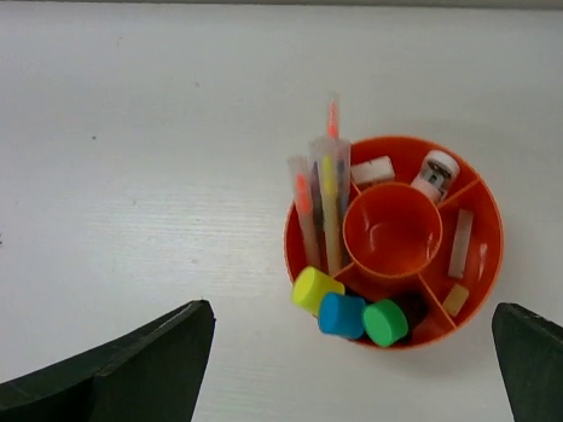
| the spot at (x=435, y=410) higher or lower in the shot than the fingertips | Lower. |
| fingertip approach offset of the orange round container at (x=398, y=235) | 17.2 centimetres. |
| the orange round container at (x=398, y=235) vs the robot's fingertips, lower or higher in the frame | Higher. |
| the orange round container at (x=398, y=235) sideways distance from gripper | 3.7 centimetres right. |
